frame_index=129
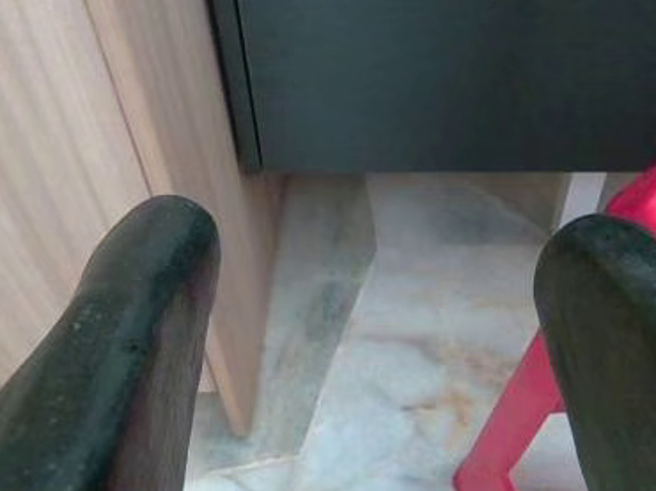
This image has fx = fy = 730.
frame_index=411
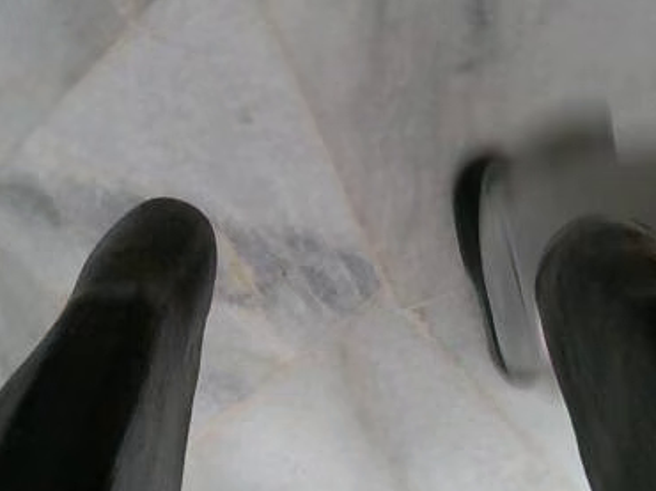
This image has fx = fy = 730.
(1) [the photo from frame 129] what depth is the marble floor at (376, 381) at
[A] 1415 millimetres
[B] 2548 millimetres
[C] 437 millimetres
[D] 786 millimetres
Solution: D
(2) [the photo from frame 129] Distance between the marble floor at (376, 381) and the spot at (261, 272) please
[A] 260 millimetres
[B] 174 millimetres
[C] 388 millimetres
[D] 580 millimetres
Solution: B
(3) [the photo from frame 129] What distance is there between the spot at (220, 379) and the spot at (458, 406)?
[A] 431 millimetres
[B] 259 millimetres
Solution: B
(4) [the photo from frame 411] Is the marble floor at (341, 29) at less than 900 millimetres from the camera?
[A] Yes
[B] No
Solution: A
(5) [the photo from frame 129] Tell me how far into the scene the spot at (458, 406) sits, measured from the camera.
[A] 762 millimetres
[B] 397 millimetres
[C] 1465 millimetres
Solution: A
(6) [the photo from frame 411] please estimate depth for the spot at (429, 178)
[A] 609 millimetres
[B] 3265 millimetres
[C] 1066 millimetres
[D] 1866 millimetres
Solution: A
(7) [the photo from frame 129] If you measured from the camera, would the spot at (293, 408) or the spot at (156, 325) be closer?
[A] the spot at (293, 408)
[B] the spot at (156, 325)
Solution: B
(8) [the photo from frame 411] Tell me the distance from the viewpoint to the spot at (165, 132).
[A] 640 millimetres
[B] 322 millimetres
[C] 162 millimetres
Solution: A
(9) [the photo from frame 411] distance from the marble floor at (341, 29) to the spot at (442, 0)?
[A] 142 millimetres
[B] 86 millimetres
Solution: B
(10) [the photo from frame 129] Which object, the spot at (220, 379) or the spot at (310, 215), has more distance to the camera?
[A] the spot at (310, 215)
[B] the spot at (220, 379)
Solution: A
